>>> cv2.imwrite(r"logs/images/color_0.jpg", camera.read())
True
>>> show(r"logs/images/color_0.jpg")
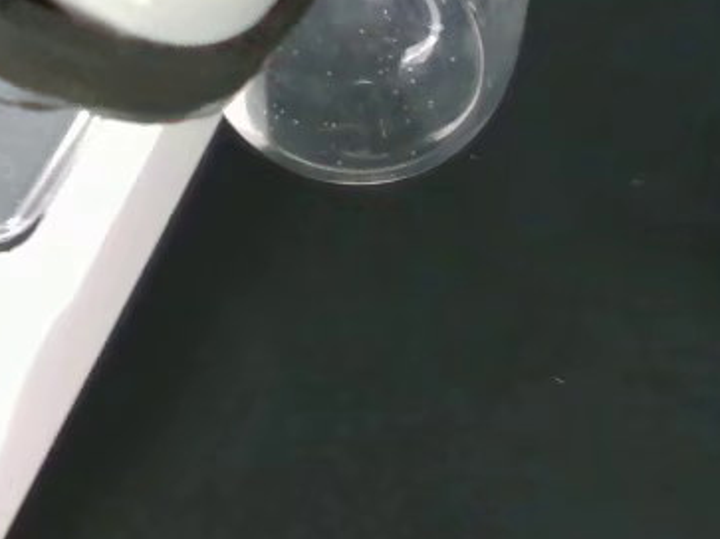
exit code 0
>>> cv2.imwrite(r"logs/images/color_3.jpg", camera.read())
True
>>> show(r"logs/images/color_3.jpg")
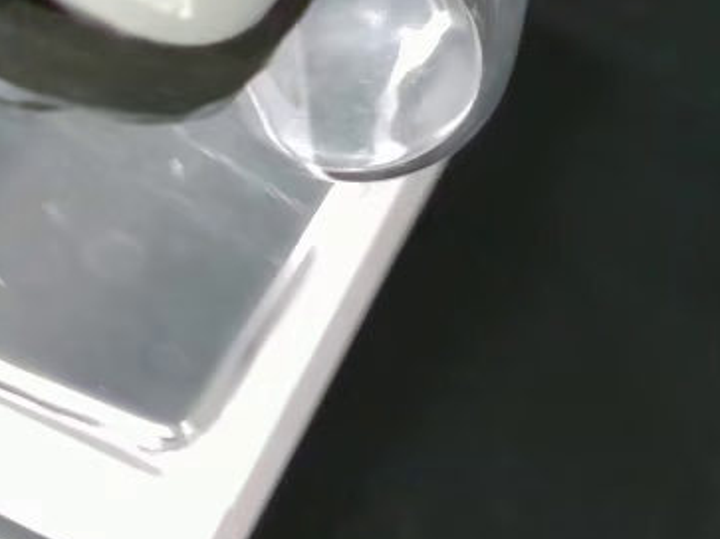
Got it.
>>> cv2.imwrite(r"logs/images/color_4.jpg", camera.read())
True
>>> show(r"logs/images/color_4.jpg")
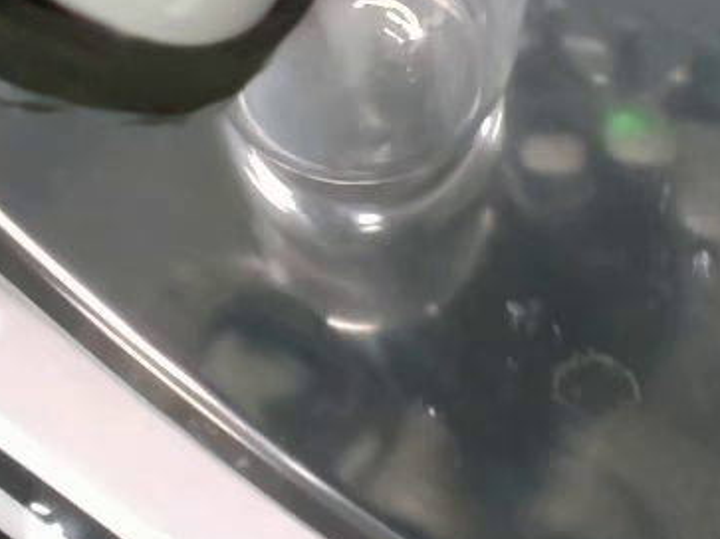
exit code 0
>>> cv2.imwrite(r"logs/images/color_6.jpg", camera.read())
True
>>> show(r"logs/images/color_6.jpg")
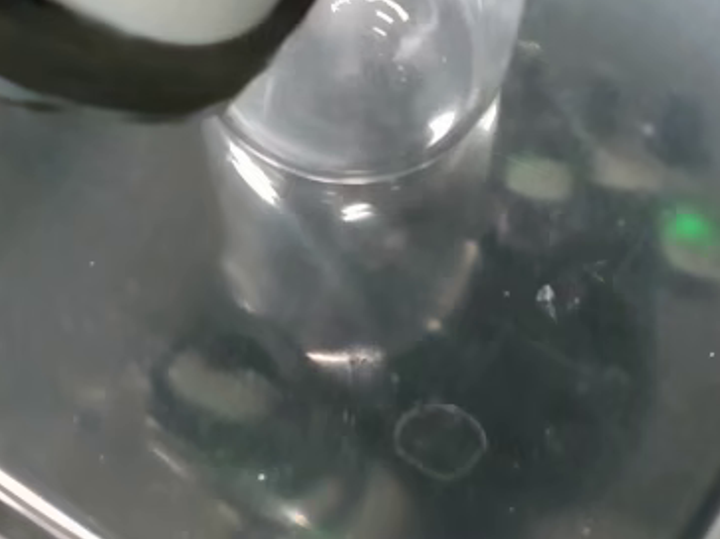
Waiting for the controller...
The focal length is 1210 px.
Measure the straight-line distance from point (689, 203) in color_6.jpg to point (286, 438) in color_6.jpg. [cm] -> My estimate is 7.1 cm.
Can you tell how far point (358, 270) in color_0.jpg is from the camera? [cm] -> That's 37.3 cm.
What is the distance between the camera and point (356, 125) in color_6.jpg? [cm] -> Maybe 18.8 cm.
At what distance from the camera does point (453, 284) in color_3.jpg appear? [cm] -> 36.9 cm from the camera.
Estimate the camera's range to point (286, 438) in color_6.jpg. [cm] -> Depth: 17.3 cm.
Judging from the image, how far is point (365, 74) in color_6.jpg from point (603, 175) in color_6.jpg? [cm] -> Looks like 4.0 cm.
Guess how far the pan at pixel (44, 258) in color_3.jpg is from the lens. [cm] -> Maybe 29.1 cm.
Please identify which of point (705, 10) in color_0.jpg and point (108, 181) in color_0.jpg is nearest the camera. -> Point (108, 181) in color_0.jpg is nearer.
